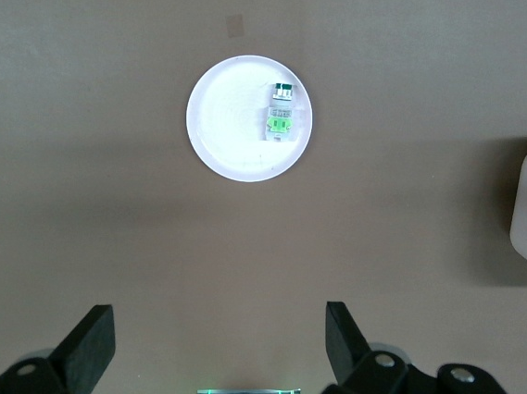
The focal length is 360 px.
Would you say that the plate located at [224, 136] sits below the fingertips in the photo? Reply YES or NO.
NO.
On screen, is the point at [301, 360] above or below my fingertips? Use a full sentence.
In the photo, the point at [301, 360] is below the fingertips.
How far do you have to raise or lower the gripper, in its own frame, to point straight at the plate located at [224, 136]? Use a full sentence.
The gripper's vertical error to the plate located at [224, 136], expressed in its own frame, is 89 mm up.
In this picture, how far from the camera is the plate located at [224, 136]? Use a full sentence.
The camera sees the plate at a depth of 547 mm.
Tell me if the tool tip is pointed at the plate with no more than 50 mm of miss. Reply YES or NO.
NO
